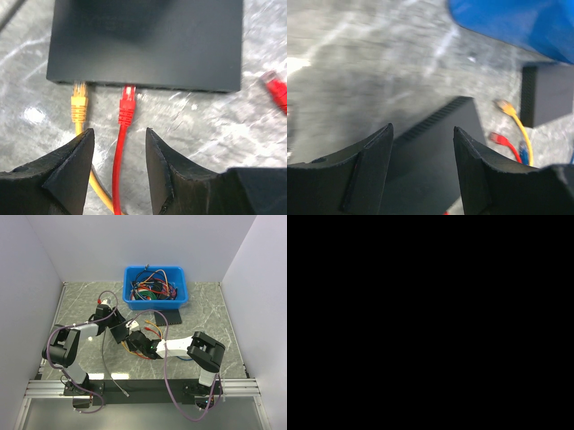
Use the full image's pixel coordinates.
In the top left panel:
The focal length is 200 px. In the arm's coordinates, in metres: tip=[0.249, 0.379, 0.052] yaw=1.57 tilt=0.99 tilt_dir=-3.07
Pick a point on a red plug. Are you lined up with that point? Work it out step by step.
Red plug: pixel (127, 102)
Spot straight below the gripper: (124, 133)
Error right in the picture ≈ 0.004 m
Error up in the picture ≈ 0.026 m
Picture right, in the arm's axes = (cos(yaw), sin(yaw)) = (cos(1.57), sin(1.57)) = (0.001, 1.000)
Picture up, in the arm's axes = (-sin(yaw), cos(yaw)) = (-1.000, 0.001)
Move = error right × picture right + error up × picture up = 0.004 × (0.001, 1.000) + 0.026 × (-1.000, 0.001) = (-0.026, 0.004) m
New position = tip + move = (0.249, 0.379) + (-0.026, 0.004) = (0.223, 0.383) m
Distance to move = √((-0.026)² + 0.004²) = 0.026 m
Lined up (within 0.02 m)? 0.026 ≥ 0.02, so no
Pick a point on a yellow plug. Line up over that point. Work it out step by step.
Yellow plug: pixel (78, 97)
Spot straight below the gripper: (124, 133)
Error right in the picture ≈ -0.039 m
Error up in the picture ≈ 0.031 m
Picture right, in the arm's axes = (cos(yaw), sin(yaw)) = (cos(1.57), sin(1.57)) = (0.001, 1.000)
Picture up, in the arm's axes = (-sin(yaw), cos(yaw)) = (-1.000, 0.001)
Move = error right × picture right + error up × picture up = -0.039 × (0.001, 1.000) + 0.031 × (-1.000, 0.001) = (-0.031, -0.039) m
New position = tip + move = (0.249, 0.379) + (-0.031, -0.039) = (0.218, 0.340) m
Distance to move = √((-0.031)² + (-0.039)²) = 0.050 m
Lined up before moving (within 0.02 m)? 0.050 ≥ 0.02, so no
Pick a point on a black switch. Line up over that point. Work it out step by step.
Black switch: pixel (148, 33)
Spot straight below the gripper: (124, 133)
Error right in the picture ≈ 0.022 m
Error up in the picture ≈ 0.082 m
Picture right, in the arm's axes = (cos(yaw), sin(yaw)) = (cos(1.57), sin(1.57)) = (0.001, 1.000)
Picture up, in the arm's axes = (-sin(yaw), cos(yaw)) = (-1.000, 0.001)
Move = error right × picture right + error up × picture up = 0.022 × (0.001, 1.000) + 0.082 × (-1.000, 0.001) = (-0.082, 0.022) m
New position = tip + move = (0.249, 0.379) + (-0.082, 0.022) = (0.167, 0.401) m
Distance to move = √((-0.082)² + 0.022²) = 0.085 m
Lined up before moving (within 0.02 m)? 0.085 ≥ 0.02, so no
